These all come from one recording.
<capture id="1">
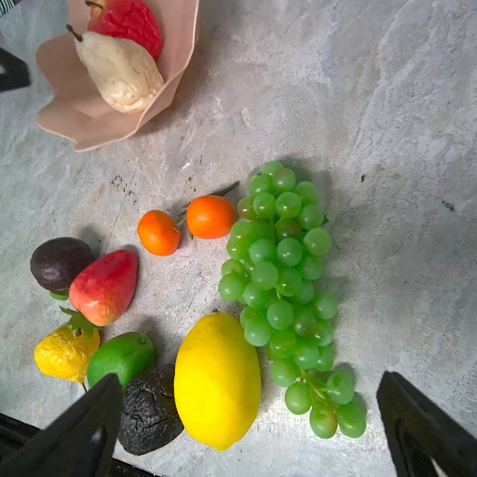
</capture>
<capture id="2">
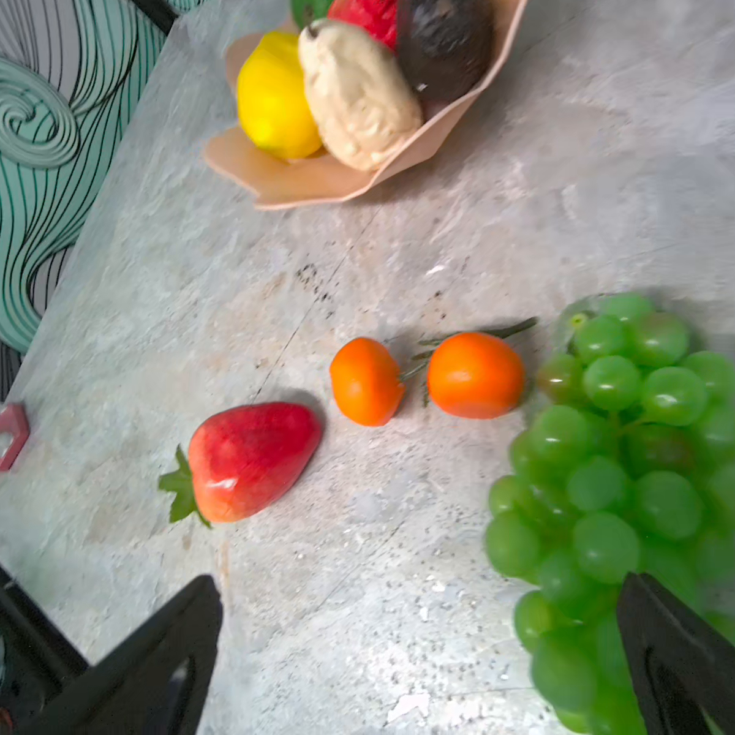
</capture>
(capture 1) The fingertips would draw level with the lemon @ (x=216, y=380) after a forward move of 5.7 centimeters.
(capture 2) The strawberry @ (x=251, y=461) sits 15.2 centimeters from the gripper's fingertips.
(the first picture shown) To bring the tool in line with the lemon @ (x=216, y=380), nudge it left.
